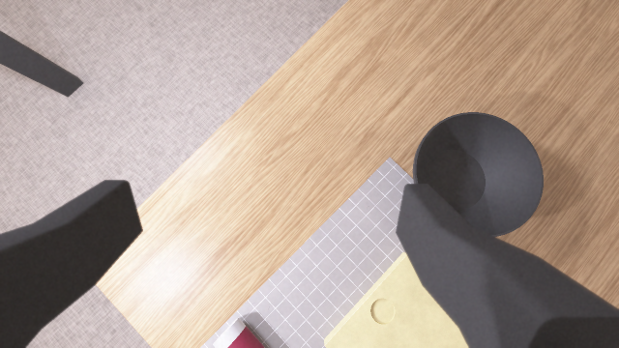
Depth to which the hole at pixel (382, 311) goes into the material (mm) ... 4
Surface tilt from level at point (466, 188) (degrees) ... 0
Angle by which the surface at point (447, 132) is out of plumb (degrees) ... 30
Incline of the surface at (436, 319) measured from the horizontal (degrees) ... 0
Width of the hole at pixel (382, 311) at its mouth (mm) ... 33
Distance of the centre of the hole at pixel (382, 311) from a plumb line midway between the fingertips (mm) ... 169
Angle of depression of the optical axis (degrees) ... 81
